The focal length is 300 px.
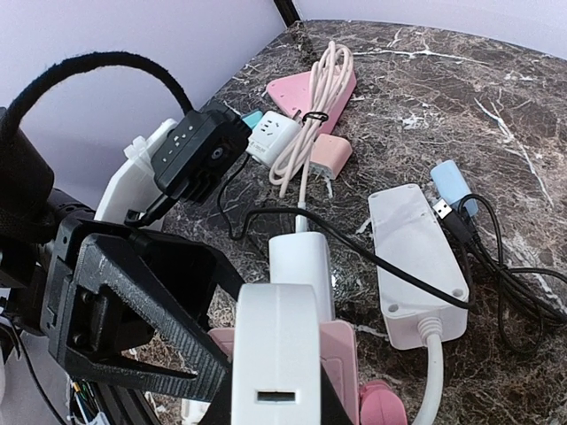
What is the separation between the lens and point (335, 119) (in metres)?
0.376

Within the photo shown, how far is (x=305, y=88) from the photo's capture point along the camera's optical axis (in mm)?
399

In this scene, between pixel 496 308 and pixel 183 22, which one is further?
pixel 183 22

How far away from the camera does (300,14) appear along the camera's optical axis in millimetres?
637

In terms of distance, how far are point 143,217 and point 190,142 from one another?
5.4 centimetres

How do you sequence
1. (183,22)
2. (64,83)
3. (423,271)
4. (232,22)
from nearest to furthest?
(423,271), (64,83), (183,22), (232,22)

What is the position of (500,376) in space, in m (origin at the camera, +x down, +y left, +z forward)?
(0.129, -0.178, 0.170)

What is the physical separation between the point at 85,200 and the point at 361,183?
50.6 centimetres

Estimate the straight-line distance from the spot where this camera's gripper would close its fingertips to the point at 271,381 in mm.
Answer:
40

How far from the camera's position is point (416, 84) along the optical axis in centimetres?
36.1

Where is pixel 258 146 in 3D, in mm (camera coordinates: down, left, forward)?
(-75, 19, 335)

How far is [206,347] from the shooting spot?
0.316 ft

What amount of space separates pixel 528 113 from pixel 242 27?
0.594 m

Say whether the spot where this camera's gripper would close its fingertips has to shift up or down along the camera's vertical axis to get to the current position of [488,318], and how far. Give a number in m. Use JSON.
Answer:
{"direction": "down", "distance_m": 0.035}

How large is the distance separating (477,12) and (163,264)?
572mm

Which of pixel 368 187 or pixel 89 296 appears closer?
pixel 89 296

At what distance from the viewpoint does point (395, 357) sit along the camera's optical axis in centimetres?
21.8

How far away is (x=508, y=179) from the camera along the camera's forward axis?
0.244 m

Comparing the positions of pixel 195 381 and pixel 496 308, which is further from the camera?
pixel 496 308

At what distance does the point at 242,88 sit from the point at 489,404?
0.584m

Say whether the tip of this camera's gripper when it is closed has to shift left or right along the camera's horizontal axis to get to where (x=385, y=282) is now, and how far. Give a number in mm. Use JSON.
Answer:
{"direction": "right", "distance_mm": 66}

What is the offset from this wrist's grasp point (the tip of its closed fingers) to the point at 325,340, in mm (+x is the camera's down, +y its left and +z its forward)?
(-6, -18, 9)

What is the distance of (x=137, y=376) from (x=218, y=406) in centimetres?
2.7

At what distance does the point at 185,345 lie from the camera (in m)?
0.096

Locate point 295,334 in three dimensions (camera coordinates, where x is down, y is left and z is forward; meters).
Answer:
(0.027, -0.004, 0.064)

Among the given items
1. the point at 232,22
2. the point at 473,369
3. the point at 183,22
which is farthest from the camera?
the point at 232,22

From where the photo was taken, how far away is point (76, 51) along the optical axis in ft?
1.311
